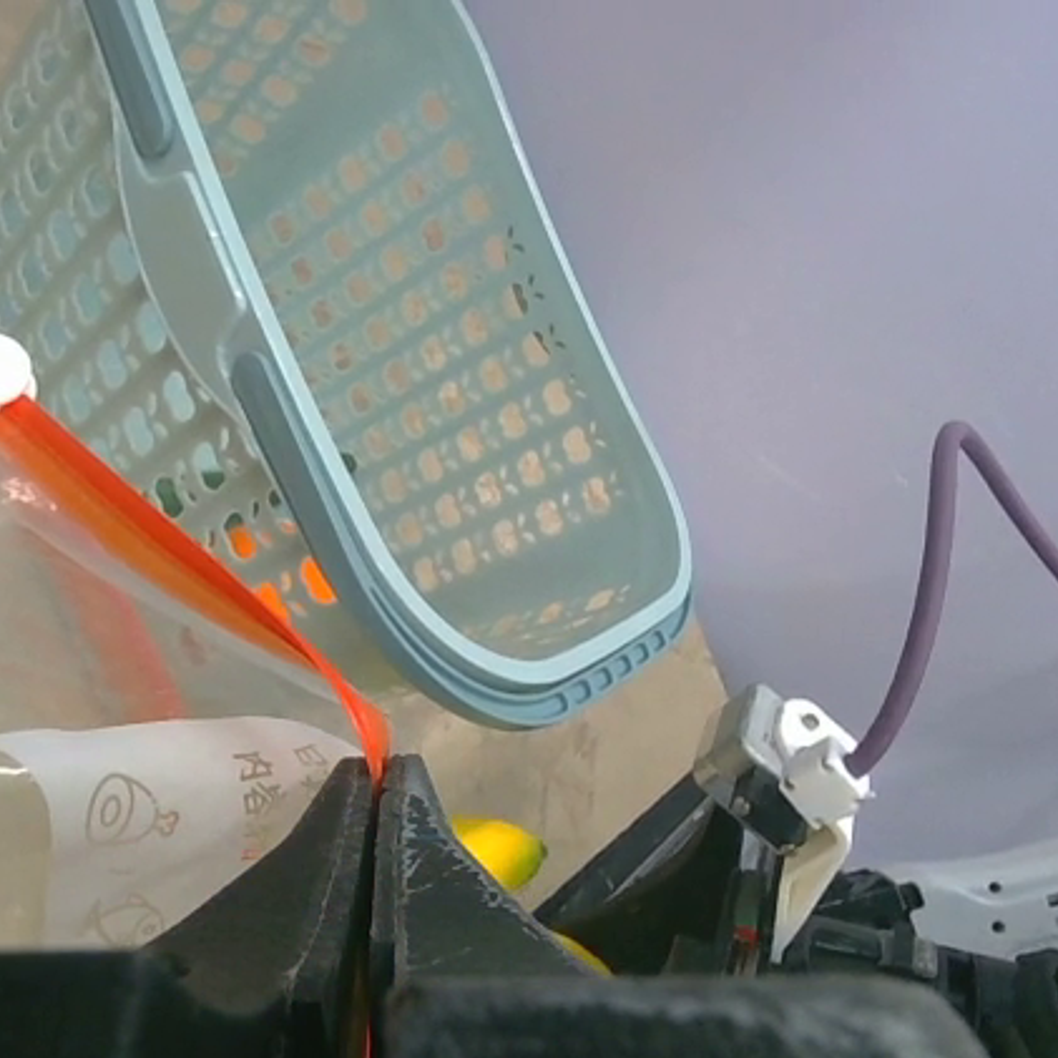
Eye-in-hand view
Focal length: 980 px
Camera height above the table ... 33.4 centimetres
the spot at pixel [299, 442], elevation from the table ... 16.9 centimetres
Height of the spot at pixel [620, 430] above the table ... 16.2 centimetres
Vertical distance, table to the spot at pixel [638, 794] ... 0.0 centimetres
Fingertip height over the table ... 22.8 centimetres
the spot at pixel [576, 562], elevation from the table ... 12.9 centimetres
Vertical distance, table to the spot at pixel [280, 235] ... 4.8 centimetres
